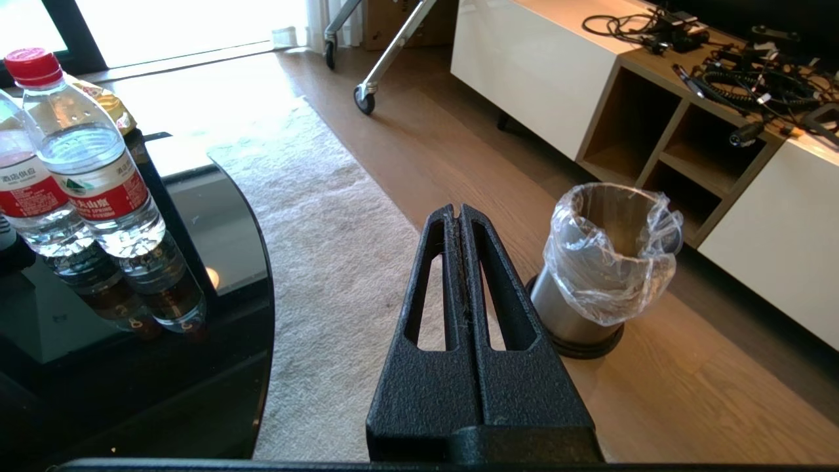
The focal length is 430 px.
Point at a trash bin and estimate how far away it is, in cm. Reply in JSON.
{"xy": [630, 261], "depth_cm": 68.0}
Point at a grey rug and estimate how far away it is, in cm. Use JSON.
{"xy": [342, 238], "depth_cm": 109.9}
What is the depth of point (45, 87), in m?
0.335
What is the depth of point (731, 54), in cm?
97.3
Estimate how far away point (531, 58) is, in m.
1.202
